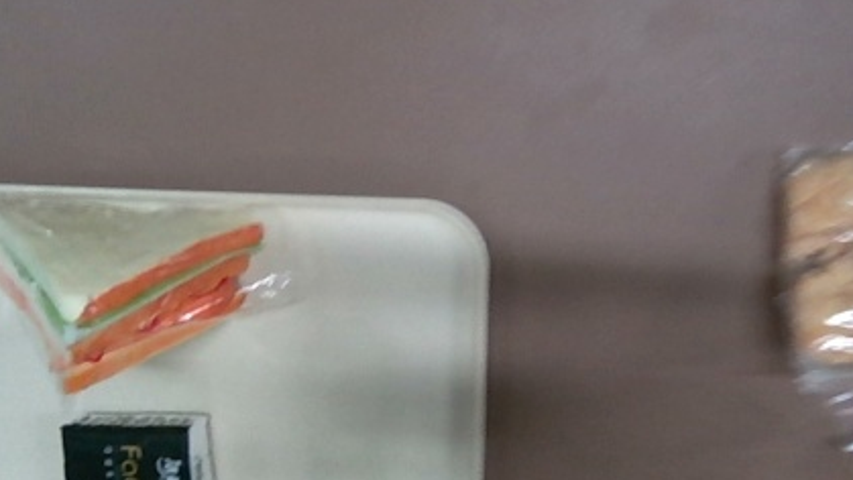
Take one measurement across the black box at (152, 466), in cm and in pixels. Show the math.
True size ~ 7.4 cm
Opposite edges: (66, 466), (210, 466)
Size in the image = 210 - 66 = 144 px
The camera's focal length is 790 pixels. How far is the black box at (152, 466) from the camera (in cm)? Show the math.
Depth = focal length * true size / size in the image = 790 * 7.4 / 144 = 40.6 cm
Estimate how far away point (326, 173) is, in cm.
41.7
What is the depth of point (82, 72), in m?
0.423
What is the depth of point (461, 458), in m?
0.428
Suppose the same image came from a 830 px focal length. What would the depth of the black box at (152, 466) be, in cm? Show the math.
Depth = focal length * true size / size in the image = 830 * 7.4 / 144 = 42.7 cm
